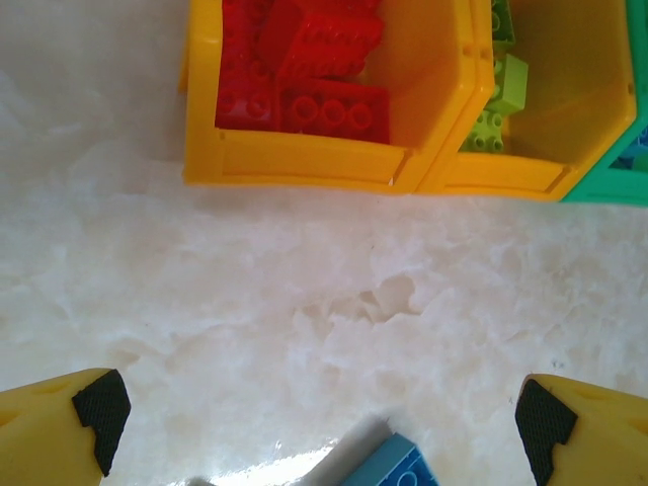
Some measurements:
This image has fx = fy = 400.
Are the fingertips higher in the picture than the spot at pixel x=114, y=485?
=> yes
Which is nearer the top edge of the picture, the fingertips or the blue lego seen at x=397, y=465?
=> the fingertips
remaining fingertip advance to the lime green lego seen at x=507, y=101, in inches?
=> 7.7 in
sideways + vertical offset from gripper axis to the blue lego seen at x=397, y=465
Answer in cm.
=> 4.2 cm right, 12.7 cm down
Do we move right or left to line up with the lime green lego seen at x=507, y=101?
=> right
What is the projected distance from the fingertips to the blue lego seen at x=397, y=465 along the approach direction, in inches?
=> 2.8 in
